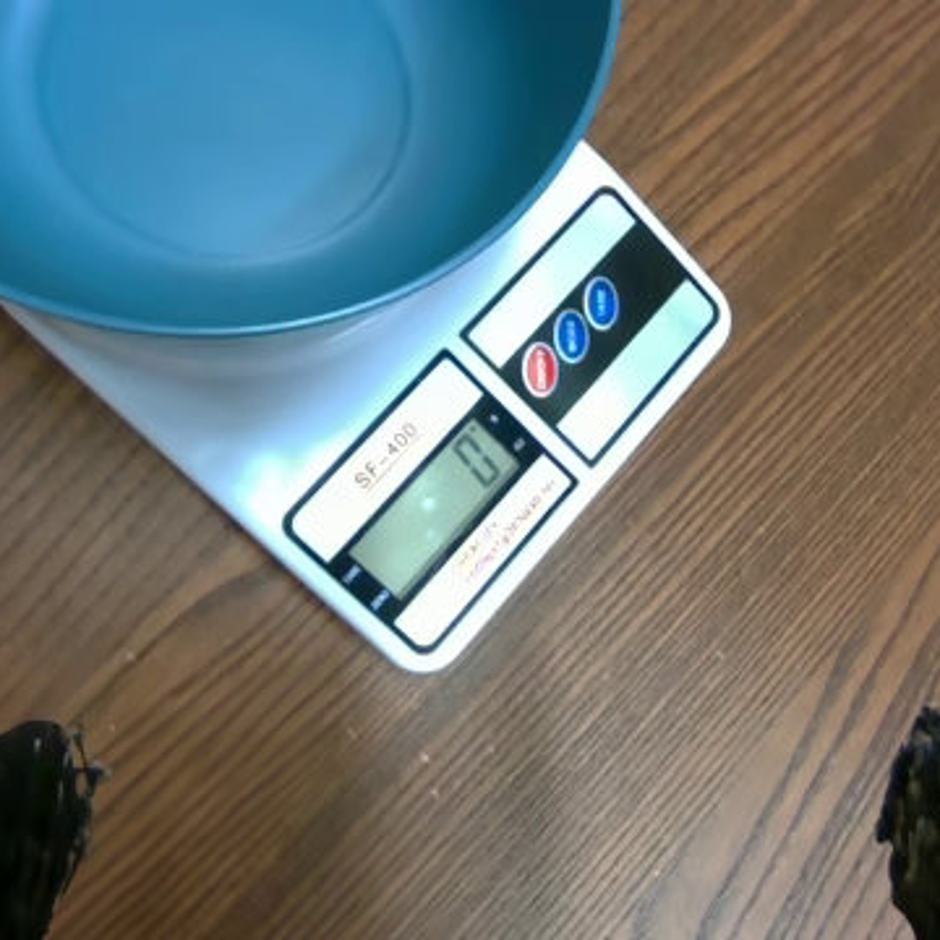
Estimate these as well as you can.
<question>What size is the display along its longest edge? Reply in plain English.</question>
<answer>The maximum extent of the display is roughly 5.1 centimetres.</answer>
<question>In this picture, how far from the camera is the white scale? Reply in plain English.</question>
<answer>From the look of it, the white scale is 23.5 centimetres from the camera.</answer>
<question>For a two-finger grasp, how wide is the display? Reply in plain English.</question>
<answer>To grasp the display, the gripper must open about 2.1 centimetres.</answer>
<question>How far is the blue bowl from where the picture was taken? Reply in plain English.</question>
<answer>The photo places the blue bowl at a depth of 21.3 centimetres.</answer>
